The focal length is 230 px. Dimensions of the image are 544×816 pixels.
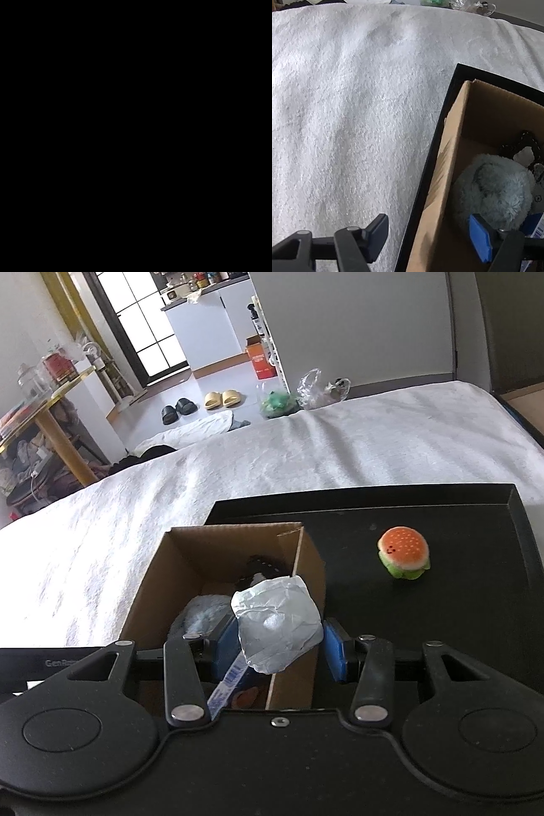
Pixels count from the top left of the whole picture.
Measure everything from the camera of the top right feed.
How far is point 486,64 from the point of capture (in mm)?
399

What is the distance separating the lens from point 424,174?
0.238 meters

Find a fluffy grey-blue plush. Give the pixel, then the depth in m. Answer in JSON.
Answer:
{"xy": [493, 190], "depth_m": 0.188}

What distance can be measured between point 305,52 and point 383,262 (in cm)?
39.3

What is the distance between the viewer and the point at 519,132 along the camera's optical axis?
24.8 centimetres

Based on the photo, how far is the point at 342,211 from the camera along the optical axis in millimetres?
239

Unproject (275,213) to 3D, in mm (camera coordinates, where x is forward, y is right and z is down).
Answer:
(234, -165, 88)

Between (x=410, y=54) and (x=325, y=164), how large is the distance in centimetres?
24.7

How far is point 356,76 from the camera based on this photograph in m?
0.360

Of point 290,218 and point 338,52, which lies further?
point 338,52

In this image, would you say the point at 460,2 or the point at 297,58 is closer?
the point at 297,58

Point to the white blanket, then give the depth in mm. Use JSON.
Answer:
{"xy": [325, 112], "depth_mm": 316}

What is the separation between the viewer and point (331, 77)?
1.179 feet

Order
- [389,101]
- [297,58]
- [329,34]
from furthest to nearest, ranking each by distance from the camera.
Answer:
[329,34] → [297,58] → [389,101]

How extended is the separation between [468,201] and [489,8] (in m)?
1.373

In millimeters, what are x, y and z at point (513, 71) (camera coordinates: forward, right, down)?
(395, 198, -129)

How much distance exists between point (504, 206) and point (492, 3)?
4.854 feet

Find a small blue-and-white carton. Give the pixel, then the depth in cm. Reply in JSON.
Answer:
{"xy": [539, 225], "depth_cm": 17.4}

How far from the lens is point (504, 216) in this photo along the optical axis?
169mm

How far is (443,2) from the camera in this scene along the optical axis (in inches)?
47.52
